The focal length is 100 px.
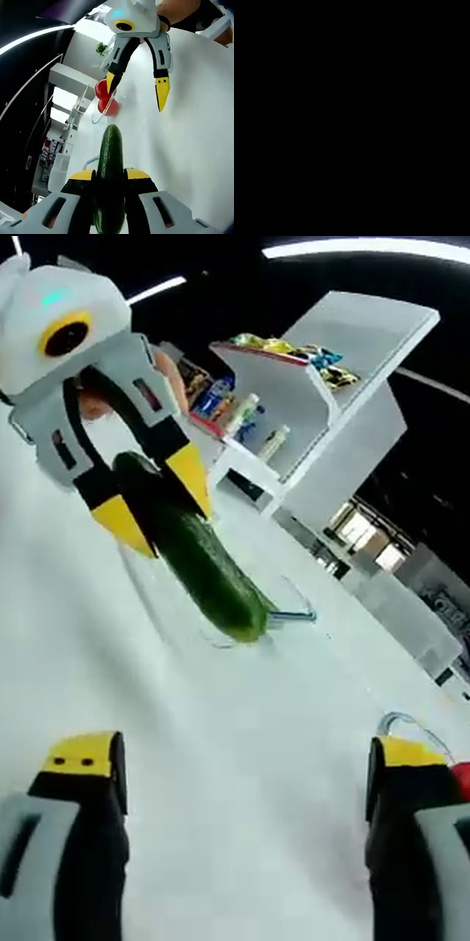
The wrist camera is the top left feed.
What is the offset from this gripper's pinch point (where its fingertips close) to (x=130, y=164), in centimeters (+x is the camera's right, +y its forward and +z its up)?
(4.2, 8.1, -4.8)

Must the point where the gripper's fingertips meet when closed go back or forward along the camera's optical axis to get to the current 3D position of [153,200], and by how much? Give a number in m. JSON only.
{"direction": "back", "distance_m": 0.075}

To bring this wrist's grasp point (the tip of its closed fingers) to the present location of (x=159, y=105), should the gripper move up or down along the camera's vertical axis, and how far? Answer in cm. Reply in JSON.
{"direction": "up", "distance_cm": 7.2}

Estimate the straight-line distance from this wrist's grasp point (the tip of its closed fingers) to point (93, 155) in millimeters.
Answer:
312

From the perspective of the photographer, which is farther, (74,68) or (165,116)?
(74,68)

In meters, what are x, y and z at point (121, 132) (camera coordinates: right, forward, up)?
(0.013, 0.289, -0.043)

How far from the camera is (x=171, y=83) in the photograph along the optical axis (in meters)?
0.189

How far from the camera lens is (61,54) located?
11.558 ft

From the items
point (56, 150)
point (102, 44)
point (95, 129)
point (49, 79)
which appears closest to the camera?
point (95, 129)

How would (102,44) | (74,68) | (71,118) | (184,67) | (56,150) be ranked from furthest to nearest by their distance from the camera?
(56,150), (74,68), (71,118), (102,44), (184,67)

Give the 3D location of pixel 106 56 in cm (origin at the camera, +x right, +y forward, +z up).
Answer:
(-21.0, 200.3, 135.0)

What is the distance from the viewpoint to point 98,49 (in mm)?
2207

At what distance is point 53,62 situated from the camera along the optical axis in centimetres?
338.2

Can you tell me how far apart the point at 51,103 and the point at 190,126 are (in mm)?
6917

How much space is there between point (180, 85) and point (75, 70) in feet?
14.538

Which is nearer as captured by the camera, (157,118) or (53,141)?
(157,118)

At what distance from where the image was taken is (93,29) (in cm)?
295.9

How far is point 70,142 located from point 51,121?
511.4 cm

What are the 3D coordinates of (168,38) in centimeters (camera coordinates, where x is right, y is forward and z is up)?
(8.5, 11.5, 12.5)

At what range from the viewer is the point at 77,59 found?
12.893 feet

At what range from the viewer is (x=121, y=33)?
0.134 meters

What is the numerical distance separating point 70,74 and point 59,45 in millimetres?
1495

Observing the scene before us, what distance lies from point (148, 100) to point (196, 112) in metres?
0.131

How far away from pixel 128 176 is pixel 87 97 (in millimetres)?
4099

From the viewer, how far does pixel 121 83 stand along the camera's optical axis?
46.0 cm

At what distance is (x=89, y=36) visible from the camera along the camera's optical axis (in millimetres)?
3178

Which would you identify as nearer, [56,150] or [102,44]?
[102,44]
